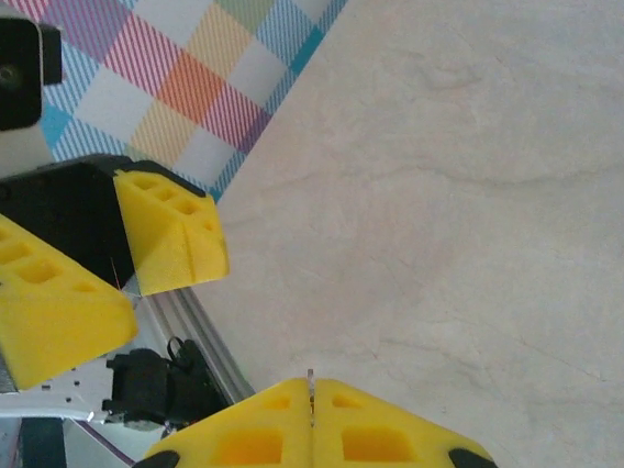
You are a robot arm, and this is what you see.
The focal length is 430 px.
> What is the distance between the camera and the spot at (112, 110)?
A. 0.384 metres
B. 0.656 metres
B. 0.656 metres
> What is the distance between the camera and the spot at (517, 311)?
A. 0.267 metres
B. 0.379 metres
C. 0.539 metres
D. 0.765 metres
B. 0.379 metres
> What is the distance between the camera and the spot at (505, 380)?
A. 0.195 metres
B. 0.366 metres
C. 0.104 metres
B. 0.366 metres
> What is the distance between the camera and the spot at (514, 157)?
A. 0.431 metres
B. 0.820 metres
A. 0.431 metres
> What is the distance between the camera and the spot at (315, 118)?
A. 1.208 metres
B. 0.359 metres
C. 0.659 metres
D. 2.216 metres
C. 0.659 metres
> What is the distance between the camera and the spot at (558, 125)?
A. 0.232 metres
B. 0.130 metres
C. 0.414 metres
C. 0.414 metres
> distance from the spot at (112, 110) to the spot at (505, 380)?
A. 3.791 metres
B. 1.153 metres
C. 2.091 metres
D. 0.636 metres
D. 0.636 metres
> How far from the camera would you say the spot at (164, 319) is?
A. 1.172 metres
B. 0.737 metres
B. 0.737 metres
